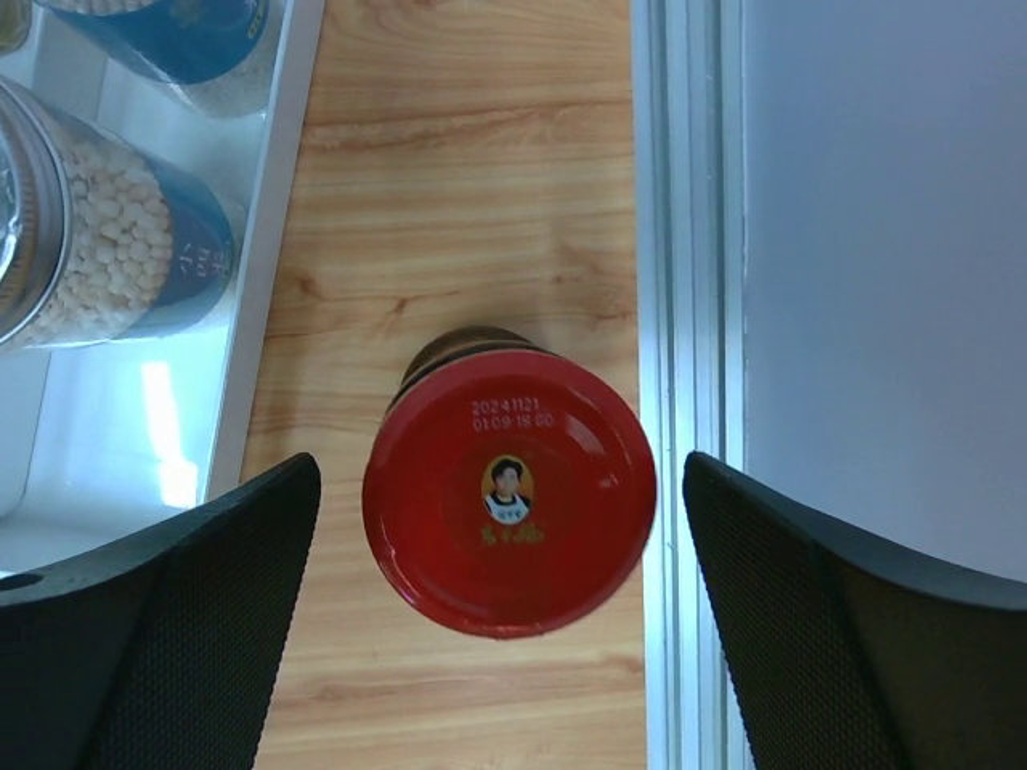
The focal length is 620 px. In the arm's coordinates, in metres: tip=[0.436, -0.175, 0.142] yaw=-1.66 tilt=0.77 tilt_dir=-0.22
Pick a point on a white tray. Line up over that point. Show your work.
White tray: pixel (122, 433)
Spot straight below the gripper: (502, 467)
Offset right in the picture ≈ -0.143 m
Offset up in the picture ≈ -0.010 m, ignoring height (the point only appears above the landing spot because of the viewpoint)
Picture right, in the arm's axes = (cos(yaw), sin(yaw)) = (cos(-1.66), sin(-1.66)) = (-0.089, -0.996)
Picture up, in the arm's axes = (-sin(yaw), cos(yaw)) = (0.996, -0.089)
Move = offset right · picture right + offset up · picture up = -0.143 · (-0.089, -0.996) + (-0.010) · (0.996, -0.089) = (0.003, 0.143) m
Goal = tip + move = (0.436, -0.175) + (0.003, 0.143) = (0.439, -0.032) m
Distance to move = √(0.003² + 0.143²) = 0.143 m
Lined up before the move (within 0.02 m)? 0.143 ≥ 0.02, so no
